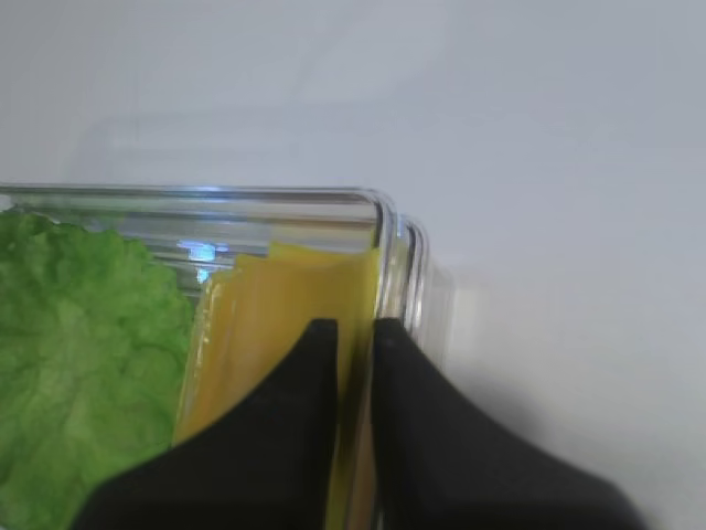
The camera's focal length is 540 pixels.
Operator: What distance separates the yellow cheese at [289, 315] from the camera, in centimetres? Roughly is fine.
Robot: 17 centimetres.
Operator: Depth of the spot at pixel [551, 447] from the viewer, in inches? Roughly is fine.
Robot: 7 inches.
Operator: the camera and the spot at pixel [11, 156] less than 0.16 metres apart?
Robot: No.
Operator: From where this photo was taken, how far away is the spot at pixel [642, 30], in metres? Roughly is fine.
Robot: 0.18 metres.
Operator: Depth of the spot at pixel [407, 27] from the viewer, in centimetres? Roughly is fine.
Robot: 23 centimetres.
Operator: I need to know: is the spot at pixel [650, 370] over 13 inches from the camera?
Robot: No.
